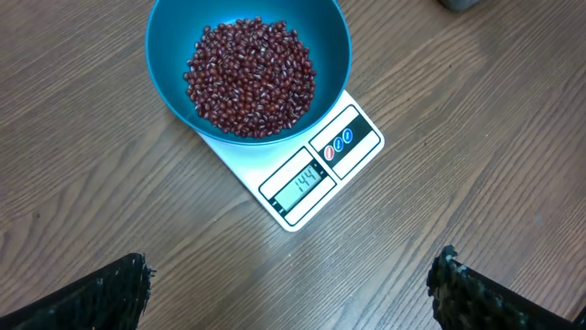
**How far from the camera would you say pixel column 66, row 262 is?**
11.4 in

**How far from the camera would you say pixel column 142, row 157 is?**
12.4 in

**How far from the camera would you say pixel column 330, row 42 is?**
11.0 in

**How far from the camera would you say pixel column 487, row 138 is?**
14.6 in

